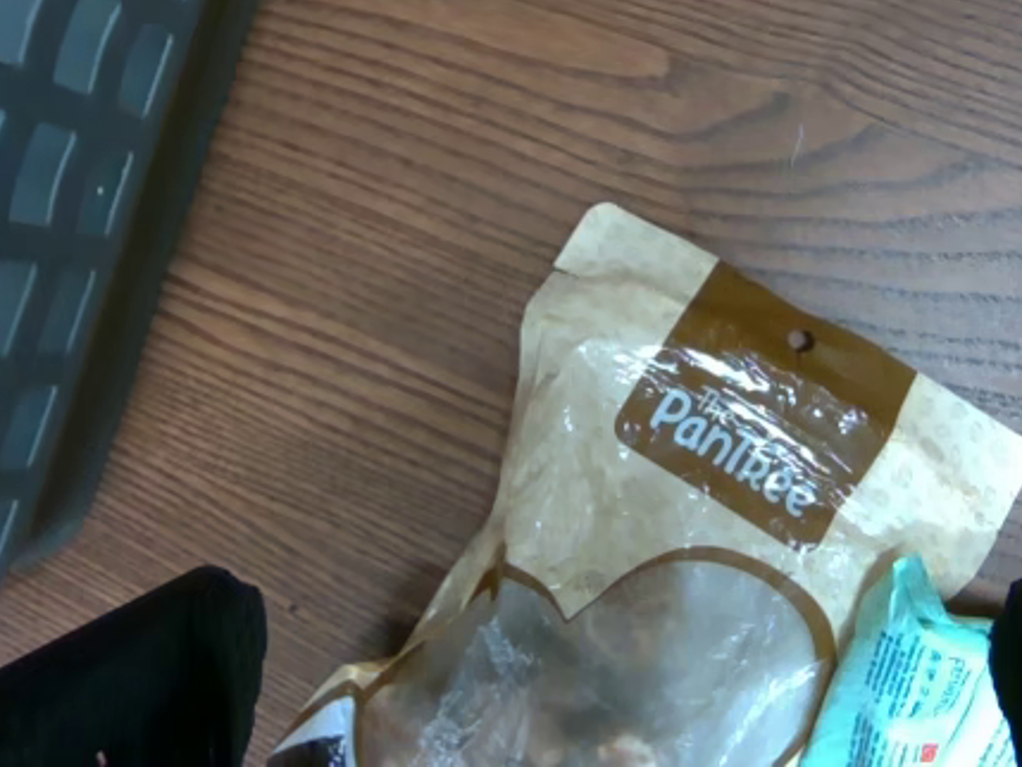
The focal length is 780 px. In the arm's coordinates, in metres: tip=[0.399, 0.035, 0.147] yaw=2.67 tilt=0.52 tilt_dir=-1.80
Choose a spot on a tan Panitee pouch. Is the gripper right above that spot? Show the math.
Tan Panitee pouch: pixel (742, 458)
Where the gripper would land: (675, 477)
Offset right in the image ~ 0.019 m
Offset up in the image ~ 0.006 m
Image right, in the arm's axes = (cos(yaw), sin(yaw)) = (cos(2.67), sin(2.67)) = (-0.891, 0.454)
Image up, in the arm's axes = (-sin(yaw), cos(yaw)) = (-0.454, -0.891)
Move = offset right * image right + offset up * image up = 0.019 * (-0.891, 0.454) + 0.006 * (-0.454, -0.891) = (-0.020, 0.003) m
New position = tip + move = (0.399, 0.035) + (-0.020, 0.003) = (0.379, 0.038) m
Length of the move = sqrt((-0.020)**2 + 0.003**2) = 0.02022 m
Lined up (within 0.02 m)? 0.02022 >= 0.02, so no
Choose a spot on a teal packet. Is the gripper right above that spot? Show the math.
Teal packet: pixel (911, 706)
Where the gripper would land: (675, 477)
Offset right in the image ~ 0.064 m
Offset up in the image ~ -0.057 m
Image right, in the arm's axes = (cos(yaw), sin(yaw)) = (cos(2.67), sin(2.67)) = (-0.891, 0.454)
Image up, in the arm's axes = (-sin(yaw), cos(yaw)) = (-0.454, -0.891)
Move = offset right * image right + offset up * image up = 0.064 * (-0.891, 0.454) + (-0.057) * (-0.454, -0.891) = (-0.031, 0.080) m
New position = tip + move = (0.399, 0.035) + (-0.031, 0.080) = (0.368, 0.115) m
Length of the move = sqrt((-0.031)**2 + 0.080**2) = 0.086 m
Lined up (within 0.02 m)? 0.086 >= 0.02, so no
